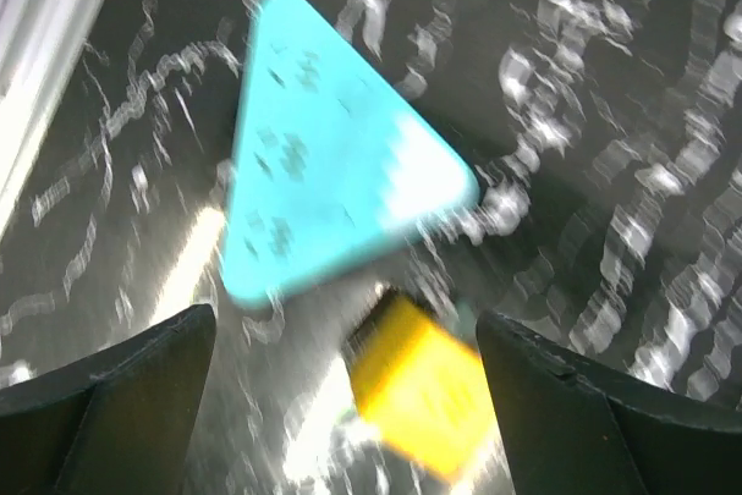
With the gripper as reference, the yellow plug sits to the right.
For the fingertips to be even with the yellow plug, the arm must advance 0.020 m.
